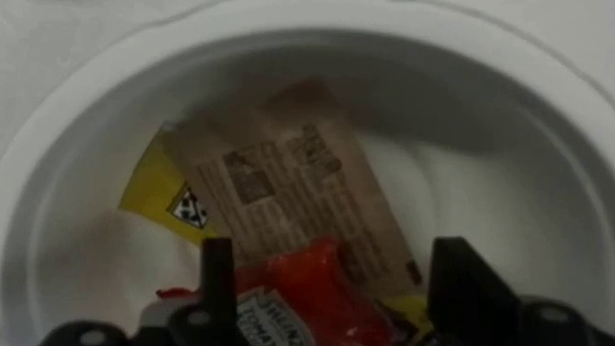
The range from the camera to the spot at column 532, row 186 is 17.5 cm.
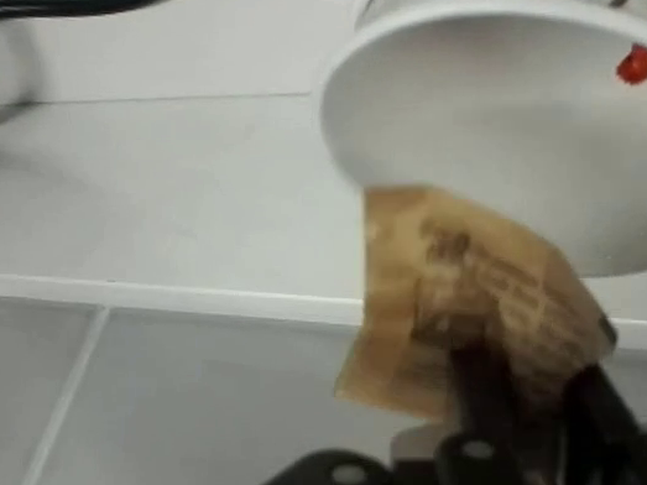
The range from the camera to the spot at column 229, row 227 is 38.6 cm.
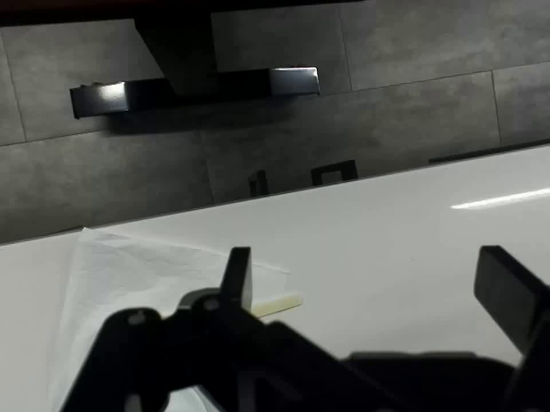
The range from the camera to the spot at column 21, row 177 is 119.9 cm.
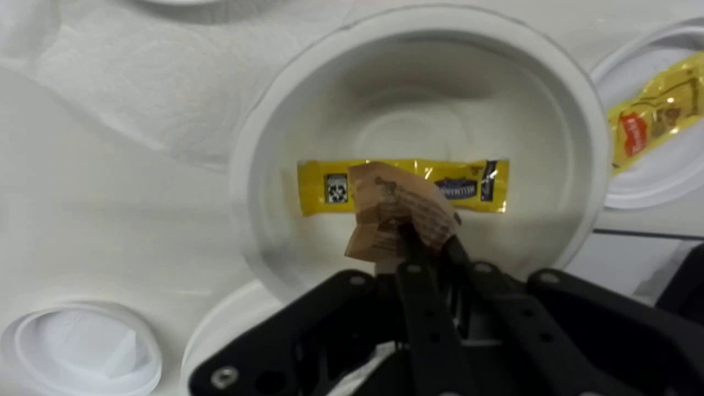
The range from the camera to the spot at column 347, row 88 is 18.2 cm.
